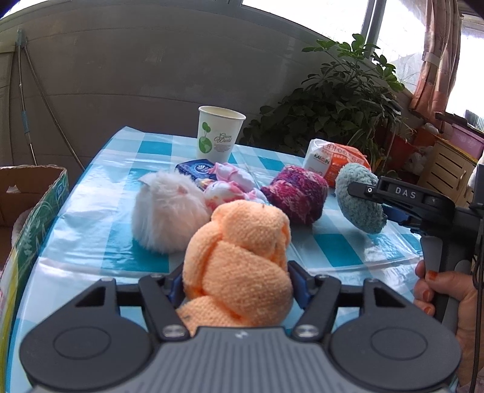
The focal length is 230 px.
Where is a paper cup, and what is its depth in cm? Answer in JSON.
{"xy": [219, 136], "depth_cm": 30.5}
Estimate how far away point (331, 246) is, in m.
0.245
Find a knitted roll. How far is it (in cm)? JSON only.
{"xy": [298, 193], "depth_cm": 23.7}
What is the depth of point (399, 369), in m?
0.036
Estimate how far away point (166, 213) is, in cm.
15.3
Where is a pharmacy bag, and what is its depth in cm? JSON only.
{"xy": [333, 160], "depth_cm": 38.2}
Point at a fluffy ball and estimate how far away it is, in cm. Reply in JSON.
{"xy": [169, 212], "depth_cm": 15.4}
